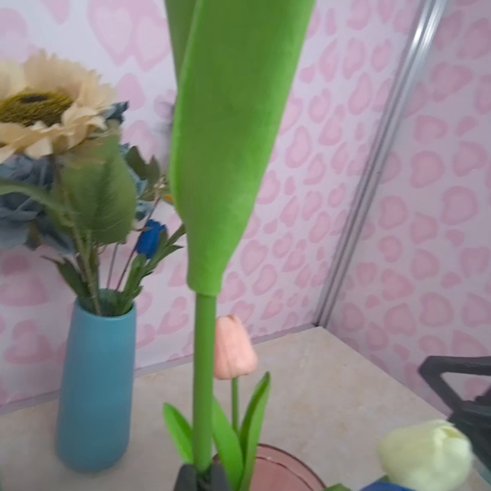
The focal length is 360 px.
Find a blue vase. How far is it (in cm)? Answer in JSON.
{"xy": [92, 436], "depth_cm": 44.8}
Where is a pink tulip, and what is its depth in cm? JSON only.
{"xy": [235, 362], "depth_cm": 24.8}
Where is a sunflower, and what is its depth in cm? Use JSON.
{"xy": [35, 105], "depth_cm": 22.2}
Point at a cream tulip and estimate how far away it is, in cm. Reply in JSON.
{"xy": [425, 454], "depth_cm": 18.3}
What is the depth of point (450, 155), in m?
0.73
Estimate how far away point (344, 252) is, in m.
0.90
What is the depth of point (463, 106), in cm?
70.2
